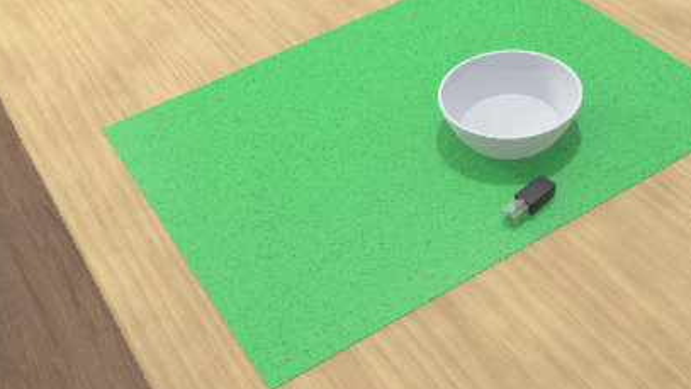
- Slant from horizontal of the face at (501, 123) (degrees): 0
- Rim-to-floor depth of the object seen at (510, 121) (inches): 1.2
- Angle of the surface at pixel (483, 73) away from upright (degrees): 24
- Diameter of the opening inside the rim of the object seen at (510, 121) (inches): 3.9
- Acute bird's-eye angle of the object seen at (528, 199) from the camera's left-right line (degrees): 42
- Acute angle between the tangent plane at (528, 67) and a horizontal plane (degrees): 69
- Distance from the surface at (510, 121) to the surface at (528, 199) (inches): 3.7
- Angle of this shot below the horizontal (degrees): 43
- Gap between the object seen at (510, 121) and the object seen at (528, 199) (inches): 0.9
